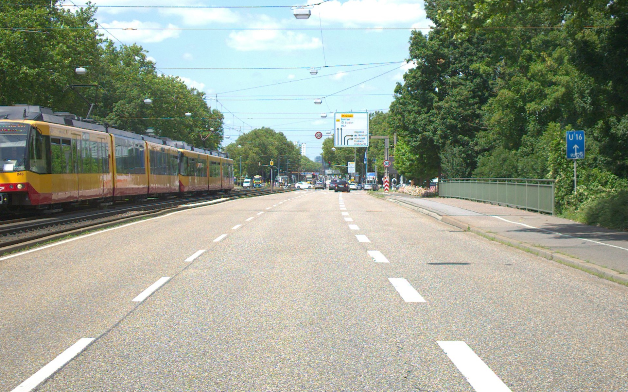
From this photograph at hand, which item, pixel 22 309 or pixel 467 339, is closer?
pixel 467 339

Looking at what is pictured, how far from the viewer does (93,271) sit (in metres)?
16.7

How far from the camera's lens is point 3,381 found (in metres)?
7.99

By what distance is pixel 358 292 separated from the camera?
14200 millimetres

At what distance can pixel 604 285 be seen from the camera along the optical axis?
1555 centimetres

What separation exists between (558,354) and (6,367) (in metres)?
4.54

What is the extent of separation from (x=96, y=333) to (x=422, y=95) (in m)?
68.3

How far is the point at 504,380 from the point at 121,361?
3.06m

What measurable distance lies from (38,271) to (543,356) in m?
9.38

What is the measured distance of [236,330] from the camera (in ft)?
35.2

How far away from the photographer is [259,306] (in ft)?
41.3

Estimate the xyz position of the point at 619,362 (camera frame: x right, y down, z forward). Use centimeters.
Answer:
(249, 137, 906)

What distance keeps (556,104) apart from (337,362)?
56782 mm

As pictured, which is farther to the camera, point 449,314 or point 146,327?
point 449,314

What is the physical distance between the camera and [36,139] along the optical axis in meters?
38.7

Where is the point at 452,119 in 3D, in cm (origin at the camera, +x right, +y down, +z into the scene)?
(936, -477, 7437)

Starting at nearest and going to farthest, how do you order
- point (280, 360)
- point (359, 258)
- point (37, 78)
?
point (280, 360), point (359, 258), point (37, 78)

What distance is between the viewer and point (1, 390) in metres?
7.65

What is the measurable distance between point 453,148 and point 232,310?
205ft

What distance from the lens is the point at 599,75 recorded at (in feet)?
99.1

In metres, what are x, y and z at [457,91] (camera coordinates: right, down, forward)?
(10.11, -6.97, 77.89)

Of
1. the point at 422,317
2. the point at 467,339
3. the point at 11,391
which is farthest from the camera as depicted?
the point at 422,317

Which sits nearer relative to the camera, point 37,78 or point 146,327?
point 146,327
